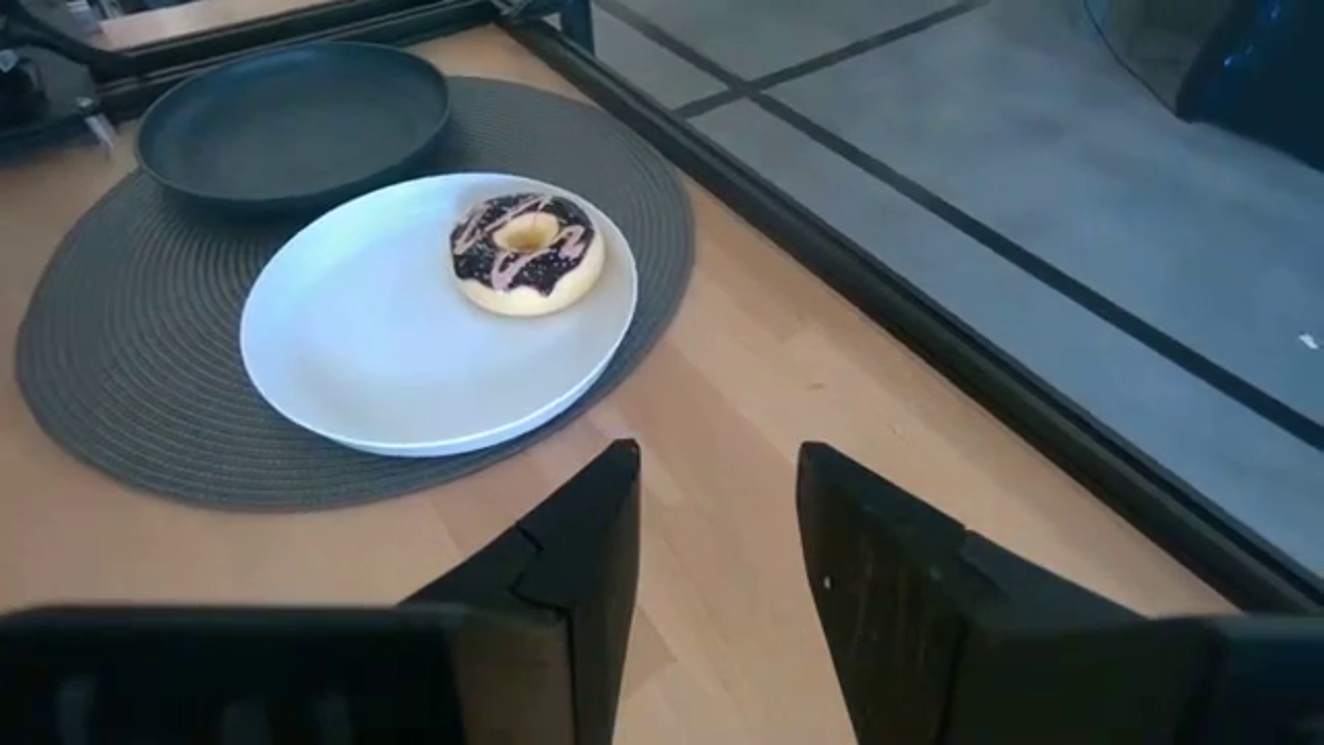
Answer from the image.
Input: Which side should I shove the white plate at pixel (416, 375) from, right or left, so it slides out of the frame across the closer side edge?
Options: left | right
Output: right
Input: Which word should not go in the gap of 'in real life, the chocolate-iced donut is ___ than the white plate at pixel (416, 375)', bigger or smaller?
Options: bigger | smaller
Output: bigger
